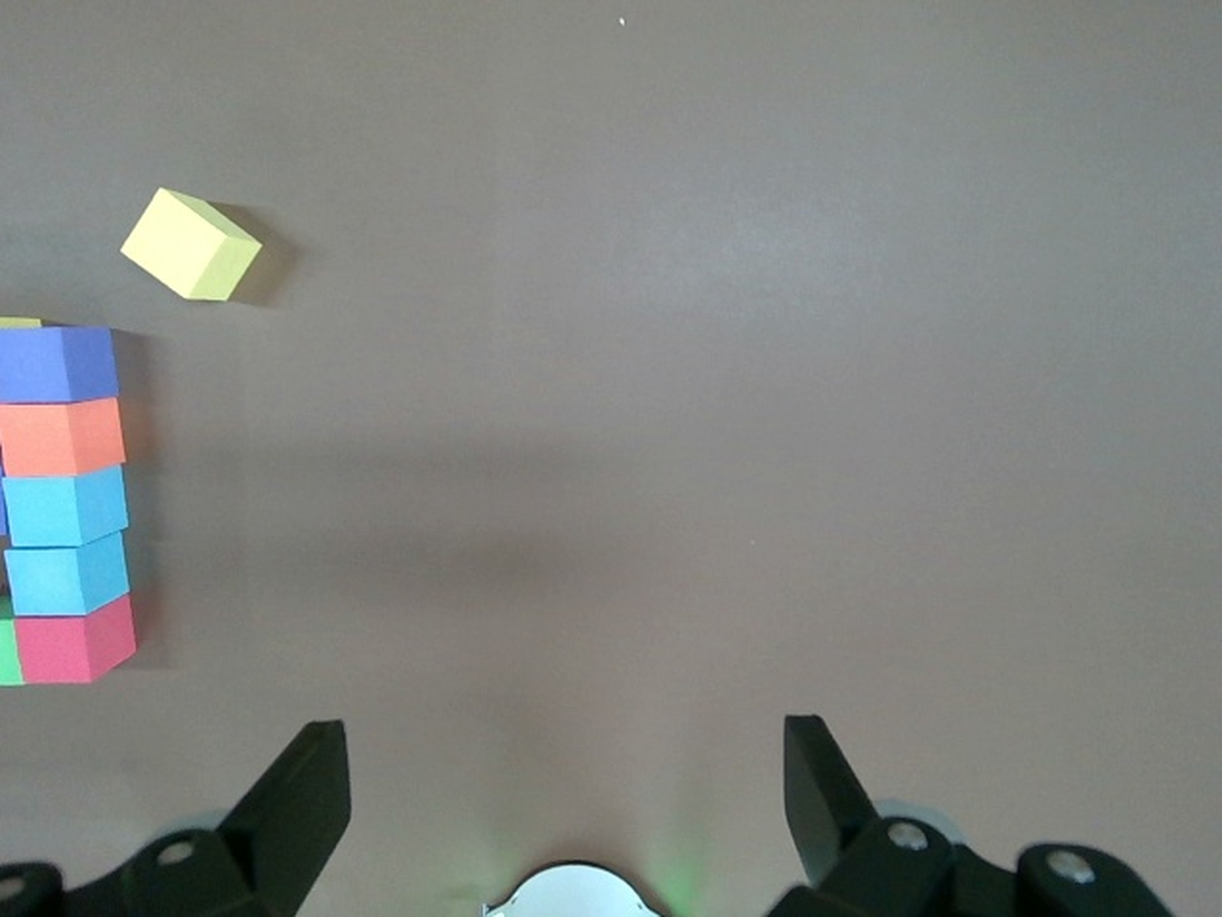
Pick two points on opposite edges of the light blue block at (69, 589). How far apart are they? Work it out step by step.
Actual size ≈ 5.8 cm
Endpoints: (63, 548), (73, 615)
Apparent size = √((73 - 63)² + (615 - 548)²) = 68 px
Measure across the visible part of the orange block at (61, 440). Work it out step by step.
Actual size ≈ 5.8 cm
Endpoints: (59, 403), (64, 474)
Apparent size = √((64 - 59)² + (474 - 403)²) = 71 px
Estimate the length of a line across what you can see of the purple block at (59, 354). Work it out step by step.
Actual size ≈ 6.0 cm
Endpoints: (59, 327), (59, 402)
Apparent size = 402 - 327 = 75 px
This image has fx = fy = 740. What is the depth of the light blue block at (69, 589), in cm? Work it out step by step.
Distance = focal length × actual size / apparent size = 740 × 5.8 / 68 = 63.1 cm
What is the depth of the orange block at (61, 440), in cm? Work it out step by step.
Distance = focal length × actual size / apparent size = 740 × 5.8 / 71 = 60.5 cm
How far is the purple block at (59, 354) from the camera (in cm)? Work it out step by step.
Distance = focal length × actual size / apparent size = 740 × 6.0 / 75 = 59.2 cm
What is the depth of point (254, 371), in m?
0.65
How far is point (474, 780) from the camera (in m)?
0.72
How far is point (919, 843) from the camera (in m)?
0.10
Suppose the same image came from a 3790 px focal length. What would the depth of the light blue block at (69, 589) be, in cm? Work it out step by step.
Distance = focal length × actual size / apparent size = 3790 × 5.8 / 68 = 323.3 cm
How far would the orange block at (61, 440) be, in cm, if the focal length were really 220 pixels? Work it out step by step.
Distance = focal length × actual size / apparent size = 220 × 5.8 / 71 = 18.0 cm
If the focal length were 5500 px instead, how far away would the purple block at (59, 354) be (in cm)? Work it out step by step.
Distance = focal length × actual size / apparent size = 5500 × 6.0 / 75 = 440.0 cm
